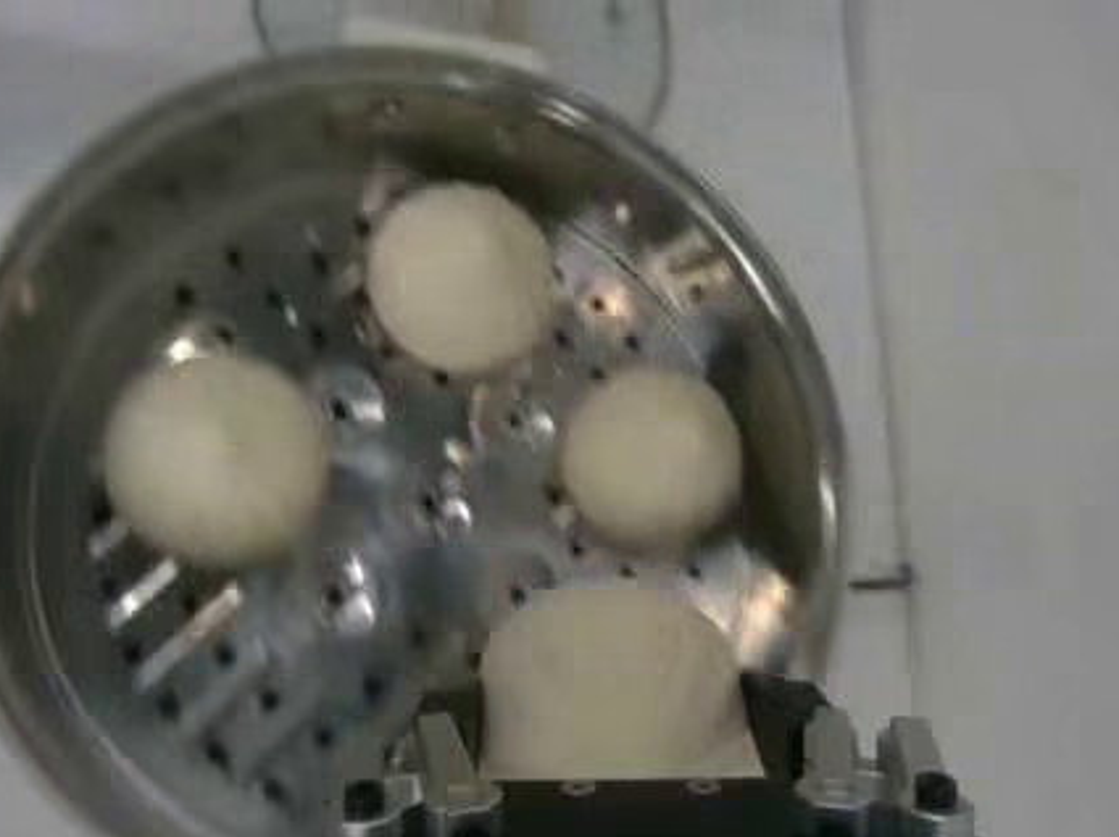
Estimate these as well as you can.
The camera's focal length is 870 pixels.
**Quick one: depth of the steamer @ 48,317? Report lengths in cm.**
About 29.0 centimetres from the camera.

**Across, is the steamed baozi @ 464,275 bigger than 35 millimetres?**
yes

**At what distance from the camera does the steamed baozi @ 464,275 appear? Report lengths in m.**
Roughly 0.336 metres from the viewpoint.

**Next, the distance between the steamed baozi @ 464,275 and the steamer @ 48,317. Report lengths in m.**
About 0.144 metres, straight-line.

